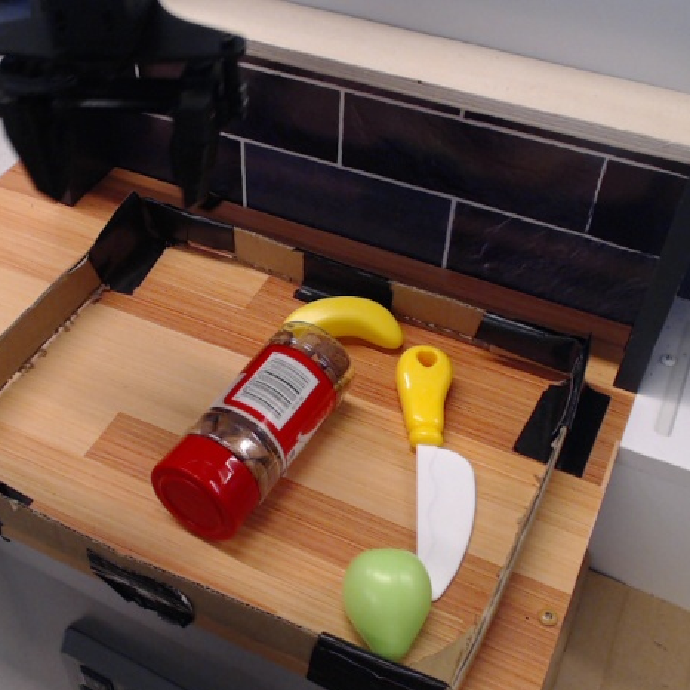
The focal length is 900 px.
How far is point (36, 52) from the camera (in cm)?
31.5
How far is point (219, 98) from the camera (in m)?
0.33
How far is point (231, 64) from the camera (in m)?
0.32
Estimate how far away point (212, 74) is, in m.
0.32
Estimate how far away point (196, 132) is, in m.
0.33
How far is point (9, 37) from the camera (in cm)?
32.1
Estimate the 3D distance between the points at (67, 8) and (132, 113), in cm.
4.8
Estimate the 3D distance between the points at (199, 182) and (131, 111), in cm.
3.6
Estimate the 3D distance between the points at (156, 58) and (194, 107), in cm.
2.1
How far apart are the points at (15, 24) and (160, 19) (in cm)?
5.3
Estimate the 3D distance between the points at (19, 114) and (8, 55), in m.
0.02
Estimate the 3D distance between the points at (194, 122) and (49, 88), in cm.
5.7
